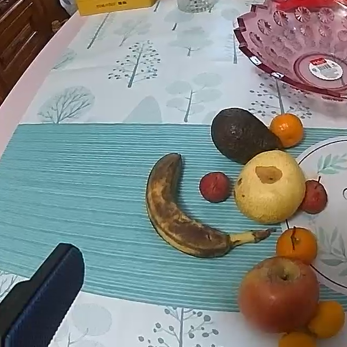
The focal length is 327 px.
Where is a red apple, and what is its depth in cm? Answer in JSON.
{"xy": [278, 294], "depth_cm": 23.3}
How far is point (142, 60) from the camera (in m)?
0.524
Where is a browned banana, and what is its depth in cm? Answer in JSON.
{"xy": [179, 212], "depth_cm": 31.8}
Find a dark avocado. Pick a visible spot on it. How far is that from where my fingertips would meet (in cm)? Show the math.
Where the fingertips would meet: pixel (216, 239), depth ≈ 13.1 cm
Dark avocado: pixel (242, 135), depth ≈ 34.7 cm
Ahead = object depth - fingertip depth = 34.7 - 13.1 = 21.6 cm
Right of the fingertips ≈ 2.9 cm
Down from the fingertips ≈ -5.5 cm
Straight-line distance = √(ahead² + right² + down²) = √(21.6² + 2.9² + (-5.5)²) = 22.5 cm
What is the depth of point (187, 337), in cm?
26.4
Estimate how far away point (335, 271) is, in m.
0.293
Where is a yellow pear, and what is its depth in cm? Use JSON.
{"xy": [270, 186], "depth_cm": 29.4}
